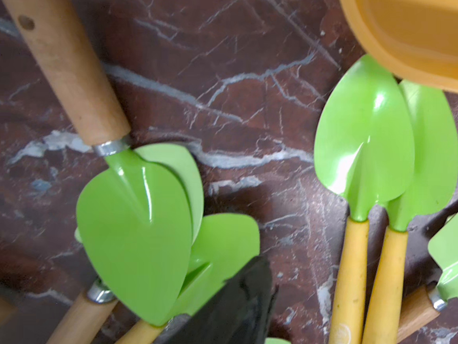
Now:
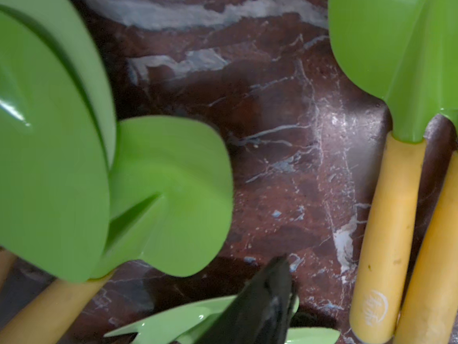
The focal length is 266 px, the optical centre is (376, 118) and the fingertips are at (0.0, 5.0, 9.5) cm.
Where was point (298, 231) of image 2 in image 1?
[293, 288]
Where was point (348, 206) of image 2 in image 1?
[327, 267]
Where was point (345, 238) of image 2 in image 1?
[325, 293]
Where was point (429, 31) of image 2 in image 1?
[363, 162]
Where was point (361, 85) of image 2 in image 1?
[331, 189]
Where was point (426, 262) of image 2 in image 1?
[374, 299]
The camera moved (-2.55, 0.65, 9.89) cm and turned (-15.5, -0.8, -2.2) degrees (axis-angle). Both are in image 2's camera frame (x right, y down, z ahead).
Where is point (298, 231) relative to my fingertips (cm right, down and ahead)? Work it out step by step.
Same point in image 1: (293, 288)
Lens distortion: small, but non-square pixels can throw off triangulation
Depth ≈ 14.4 cm
Right of the camera ≈ -4.2 cm
Down from the camera ≈ 5.7 cm
Offset = (right, down, depth) - fingertips = (-4.2, 5.7, 14.4) - (0.0, 5.0, 9.5) = (-4.2, 0.7, 4.9) cm
Between the fingers? no
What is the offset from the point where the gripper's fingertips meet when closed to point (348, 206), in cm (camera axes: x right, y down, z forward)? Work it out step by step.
Same point in image 1: (327, 267)
Lens distortion: small, but non-square pixels can throw off triangulation
Depth ≈ 13.9 cm
Right of the camera ≈ -1.4 cm
Down from the camera ≈ 4.3 cm
Offset = (right, down, depth) - fingertips = (-1.4, 4.3, 13.9) - (0.0, 5.0, 9.5) = (-1.4, -0.7, 4.4) cm
Between the fingers? no
